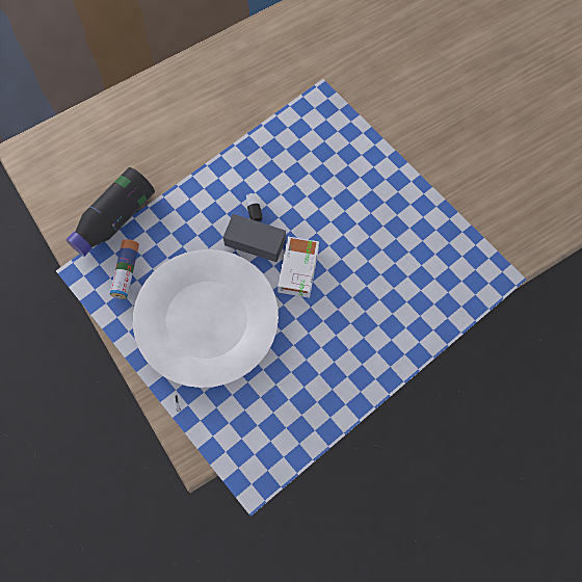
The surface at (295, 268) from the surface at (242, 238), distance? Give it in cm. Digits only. 7.4
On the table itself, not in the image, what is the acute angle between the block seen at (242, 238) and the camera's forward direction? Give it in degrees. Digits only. 70
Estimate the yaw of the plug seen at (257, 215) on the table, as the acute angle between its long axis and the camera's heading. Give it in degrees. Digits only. 13
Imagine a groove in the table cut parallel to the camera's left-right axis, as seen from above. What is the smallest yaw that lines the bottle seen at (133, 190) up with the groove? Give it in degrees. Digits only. 51
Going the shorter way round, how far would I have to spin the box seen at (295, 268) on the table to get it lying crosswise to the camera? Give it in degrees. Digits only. 80
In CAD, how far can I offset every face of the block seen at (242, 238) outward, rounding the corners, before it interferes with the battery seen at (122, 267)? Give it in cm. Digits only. 10.3
